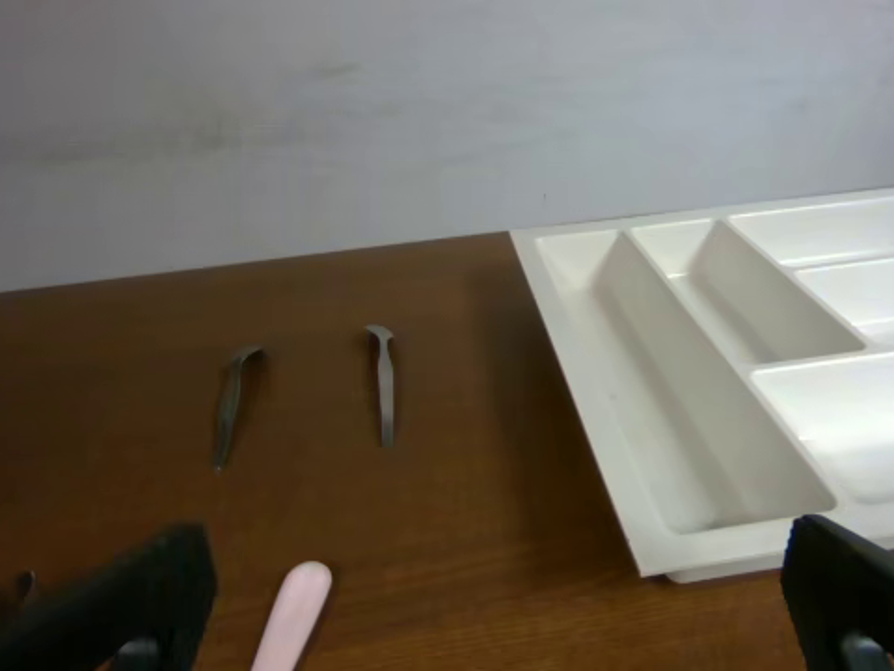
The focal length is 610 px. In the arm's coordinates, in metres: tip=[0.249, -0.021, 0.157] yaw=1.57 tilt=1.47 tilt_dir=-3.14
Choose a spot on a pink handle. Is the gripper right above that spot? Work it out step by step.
Pink handle: pixel (308, 580)
Going straight down, the gripper lands: below the picture
Error right in the picture ≈ -0.099 m
Error up in the picture ≈ 0.113 m
Picture right, in the arm's axes = (cos(yaw), sin(yaw)) = (cos(1.57), sin(1.57)) = (0.001, 1.000)
Picture up, in the arm's axes = (-sin(yaw), cos(yaw)) = (-1.000, 0.001)
Move = error right * picture right + error up * picture up = -0.099 * (0.001, 1.000) + 0.113 * (-1.000, 0.001) = (-0.113, -0.099) m
New position = tip + move = (0.249, -0.021) + (-0.113, -0.099) = (0.136, -0.120) m
Length of the move = sqrt((-0.113)^2 + (-0.099)^2) = 0.150 m
Lined up (within 0.02 m)? 0.150 >= 0.02, so no
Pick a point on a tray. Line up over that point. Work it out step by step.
Tray: pixel (792, 379)
Going straight down, the gripper lands: below the picture
Error right in the picture ≈ 0.151 m
Error up in the picture ≈ 0.203 m
Picture right, in the arm's axes = (cos(yaw), sin(yaw)) = (cos(1.57), sin(1.57)) = (0.001, 1.000)
Picture up, in the arm's axes = (-sin(yaw), cos(yaw)) = (-1.000, 0.001)
Move = error right * picture right + error up * picture up = 0.151 * (0.001, 1.000) + 0.203 * (-1.000, 0.001) = (-0.203, 0.151) m
New position = tip + move = (0.249, -0.021) + (-0.203, 0.151) = (0.046, 0.130) m
Length of the move = sqrt((-0.203)^2 + 0.151^2) = 0.253 m
Lined up to begin with (within 0.02 m)? 0.253 >= 0.02, so no
